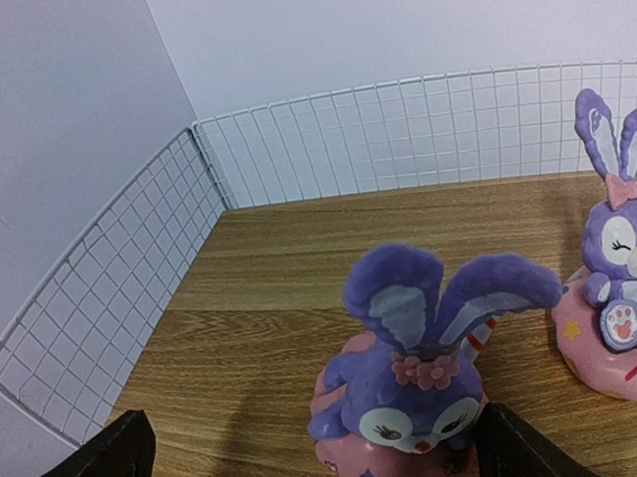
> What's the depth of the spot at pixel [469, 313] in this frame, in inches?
2.6 in
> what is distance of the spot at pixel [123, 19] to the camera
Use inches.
21.0 in
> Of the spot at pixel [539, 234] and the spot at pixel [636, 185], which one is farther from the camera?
the spot at pixel [539, 234]
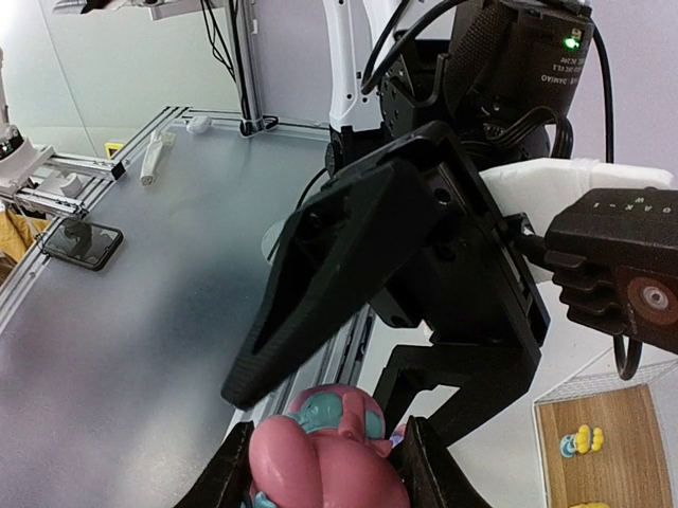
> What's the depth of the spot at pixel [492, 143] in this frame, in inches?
6.1 in
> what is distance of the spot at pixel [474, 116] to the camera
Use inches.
6.3 in
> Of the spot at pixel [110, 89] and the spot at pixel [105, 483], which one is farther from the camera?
the spot at pixel [110, 89]
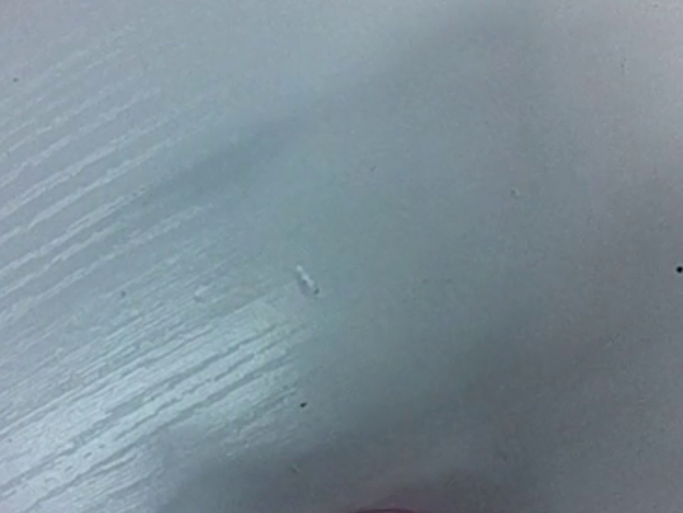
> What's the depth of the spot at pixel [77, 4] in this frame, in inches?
4.2 in
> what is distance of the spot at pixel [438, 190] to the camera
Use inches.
4.3 in
